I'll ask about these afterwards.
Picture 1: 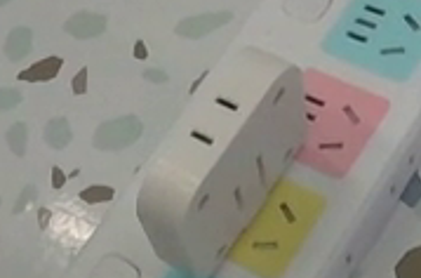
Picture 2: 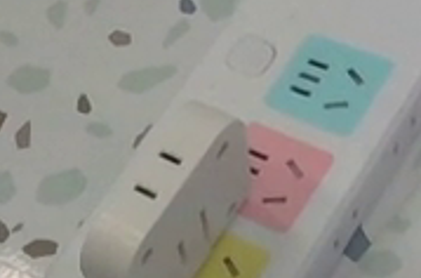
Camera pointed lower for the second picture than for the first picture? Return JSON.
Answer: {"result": "no"}
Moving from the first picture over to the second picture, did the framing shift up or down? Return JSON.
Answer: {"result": "up"}
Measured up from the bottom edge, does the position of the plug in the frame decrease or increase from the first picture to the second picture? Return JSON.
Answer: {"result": "decrease"}
